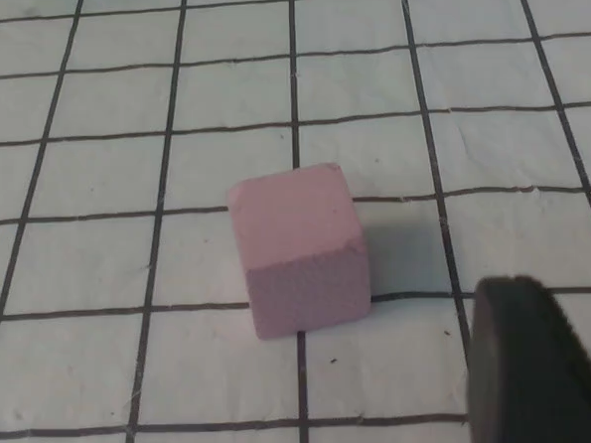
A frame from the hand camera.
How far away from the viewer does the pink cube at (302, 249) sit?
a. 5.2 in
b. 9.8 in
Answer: b. 9.8 in
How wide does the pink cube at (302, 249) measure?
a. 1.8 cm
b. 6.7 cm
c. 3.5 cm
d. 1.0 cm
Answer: c. 3.5 cm
